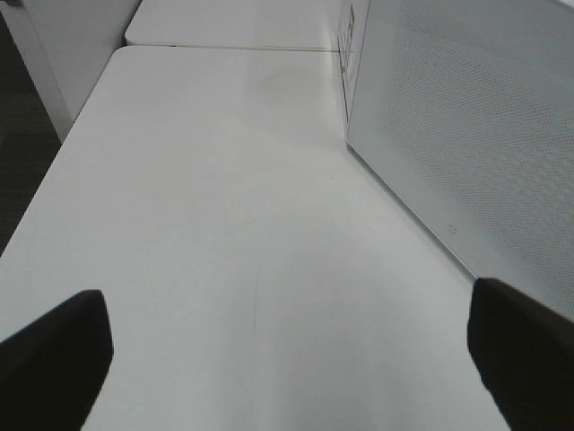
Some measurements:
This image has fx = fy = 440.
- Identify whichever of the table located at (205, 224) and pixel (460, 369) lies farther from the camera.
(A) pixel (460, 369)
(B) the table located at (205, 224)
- (B) the table located at (205, 224)
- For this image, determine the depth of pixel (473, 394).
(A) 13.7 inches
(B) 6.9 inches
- (A) 13.7 inches
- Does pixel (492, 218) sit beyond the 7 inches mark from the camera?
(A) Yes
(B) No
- (A) Yes
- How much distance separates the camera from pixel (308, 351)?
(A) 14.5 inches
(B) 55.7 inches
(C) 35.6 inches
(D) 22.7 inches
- (A) 14.5 inches
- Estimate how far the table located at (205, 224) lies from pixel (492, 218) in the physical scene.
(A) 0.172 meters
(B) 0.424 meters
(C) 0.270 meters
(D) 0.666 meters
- (C) 0.270 meters
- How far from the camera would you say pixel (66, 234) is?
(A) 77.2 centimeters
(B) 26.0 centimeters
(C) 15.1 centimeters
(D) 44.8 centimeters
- (D) 44.8 centimeters
